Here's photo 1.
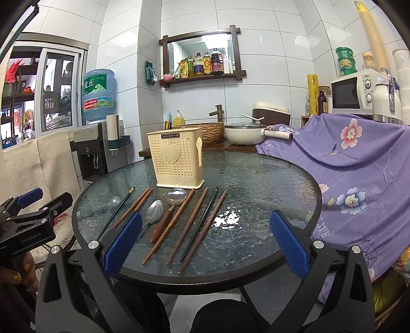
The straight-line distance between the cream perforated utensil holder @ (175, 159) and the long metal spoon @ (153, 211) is 0.158 m.
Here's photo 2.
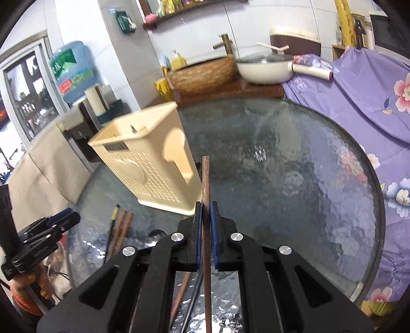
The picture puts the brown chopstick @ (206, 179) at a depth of 0.141 m.
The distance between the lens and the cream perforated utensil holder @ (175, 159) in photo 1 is 0.402 m.
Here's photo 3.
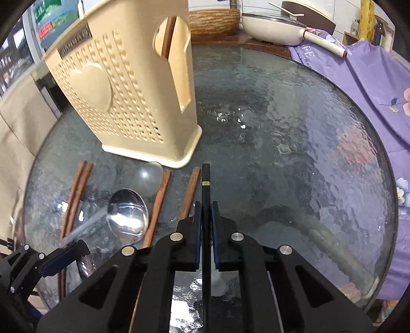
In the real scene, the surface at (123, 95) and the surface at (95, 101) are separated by 0.036 m, point to point.
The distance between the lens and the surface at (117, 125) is 0.130 m.
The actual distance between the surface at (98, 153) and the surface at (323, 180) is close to 0.287 m.
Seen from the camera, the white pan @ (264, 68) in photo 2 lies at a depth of 0.517 m.
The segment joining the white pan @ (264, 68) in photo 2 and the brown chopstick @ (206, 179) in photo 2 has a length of 0.602 m.
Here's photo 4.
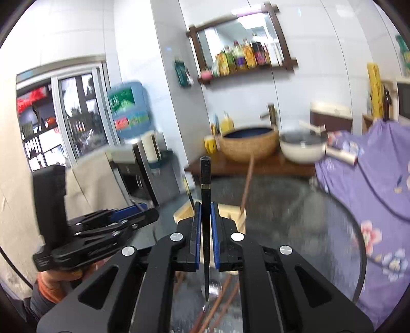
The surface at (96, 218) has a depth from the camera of 0.171 m.
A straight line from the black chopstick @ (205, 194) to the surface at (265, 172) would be 0.688 m long.
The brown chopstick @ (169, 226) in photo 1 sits 0.259 m from the camera.
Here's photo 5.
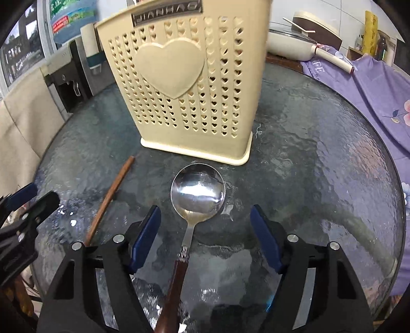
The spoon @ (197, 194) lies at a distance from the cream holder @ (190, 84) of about 0.086 m.
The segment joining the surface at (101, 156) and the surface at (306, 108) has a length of 0.352 m.
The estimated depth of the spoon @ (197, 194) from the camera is 0.125 m.
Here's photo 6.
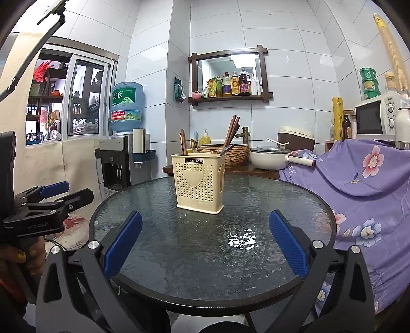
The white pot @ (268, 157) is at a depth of 0.875 m.
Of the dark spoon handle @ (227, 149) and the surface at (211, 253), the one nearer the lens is the surface at (211, 253).
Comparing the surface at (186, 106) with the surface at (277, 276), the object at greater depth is the surface at (186, 106).
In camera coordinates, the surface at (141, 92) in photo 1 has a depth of 1.048 m.
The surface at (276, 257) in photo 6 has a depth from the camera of 0.227 m.
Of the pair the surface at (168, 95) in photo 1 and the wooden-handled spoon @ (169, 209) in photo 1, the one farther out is the surface at (168, 95) in photo 1.
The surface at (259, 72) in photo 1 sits 1.150 m from the camera.
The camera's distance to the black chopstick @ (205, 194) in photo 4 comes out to 0.112 m.
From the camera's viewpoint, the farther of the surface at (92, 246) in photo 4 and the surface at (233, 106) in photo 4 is the surface at (233, 106) in photo 4.
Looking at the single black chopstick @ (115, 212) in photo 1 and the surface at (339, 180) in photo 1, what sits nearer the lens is the single black chopstick @ (115, 212) in photo 1.
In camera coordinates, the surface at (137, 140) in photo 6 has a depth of 0.985 m.
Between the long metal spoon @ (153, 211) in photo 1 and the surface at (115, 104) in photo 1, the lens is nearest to the long metal spoon @ (153, 211) in photo 1.
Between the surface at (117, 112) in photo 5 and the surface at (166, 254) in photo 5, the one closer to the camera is the surface at (166, 254) in photo 5.
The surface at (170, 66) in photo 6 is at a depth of 1.103 m.
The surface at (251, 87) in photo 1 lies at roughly 1.210 m from the camera.
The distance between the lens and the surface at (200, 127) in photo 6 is 1.471 m.
